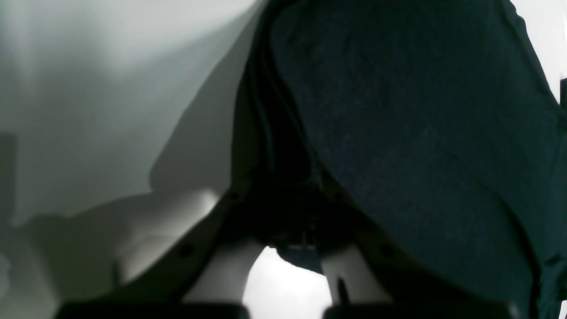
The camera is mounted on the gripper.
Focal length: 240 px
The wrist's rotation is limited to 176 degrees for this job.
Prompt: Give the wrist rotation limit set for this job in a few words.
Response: 176 degrees

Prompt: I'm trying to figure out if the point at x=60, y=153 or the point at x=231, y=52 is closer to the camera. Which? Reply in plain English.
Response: Out of the point at x=60, y=153 and the point at x=231, y=52, closest to the camera is the point at x=60, y=153.

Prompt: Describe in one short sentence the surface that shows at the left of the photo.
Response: It is a plain, pale grey or white surface with soft shadows across it.

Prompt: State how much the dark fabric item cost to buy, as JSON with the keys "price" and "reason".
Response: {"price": null, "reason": "can't tell the price from a photo"}

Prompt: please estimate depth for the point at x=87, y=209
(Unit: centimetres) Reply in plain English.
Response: From the viewpoint of this photo, the point at x=87, y=209 is 10.0 centimeters away.

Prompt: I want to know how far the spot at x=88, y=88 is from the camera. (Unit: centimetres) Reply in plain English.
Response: The picture puts the spot at x=88, y=88 at a depth of 9.8 centimeters.

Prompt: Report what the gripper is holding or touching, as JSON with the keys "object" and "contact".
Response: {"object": "dark fabric", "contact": "appears to be touching or gripping it near the bottom centre"}

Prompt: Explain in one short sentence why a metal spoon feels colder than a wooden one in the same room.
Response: Metal conducts heat away from your hand faster than wood does.

